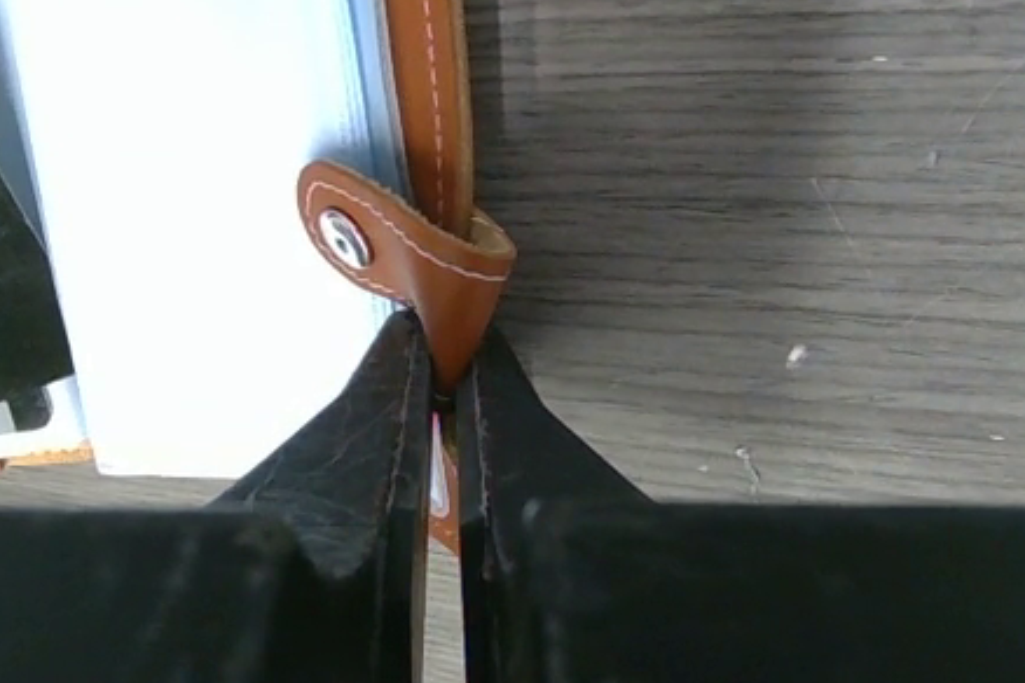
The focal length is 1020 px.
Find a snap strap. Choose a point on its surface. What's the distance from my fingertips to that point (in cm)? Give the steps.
Where the fingertips would meet: at (445, 340), depth ≈ 14.9 cm
Snap strap: at (394, 246), depth ≈ 12.8 cm
Ahead = object depth − fingertip depth = 12.8 − 14.9 = -2.1 cm
Right of the fingertips ≈ -0.6 cm
Down from the fingertips ≈ -1.4 cm
Distance = √(ahead² + right² + down²) = √((-2.1)² + (-0.6)² + (-1.4)²) = 2.6 cm
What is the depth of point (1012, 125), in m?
0.113
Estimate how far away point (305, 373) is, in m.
0.157
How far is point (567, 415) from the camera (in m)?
0.154
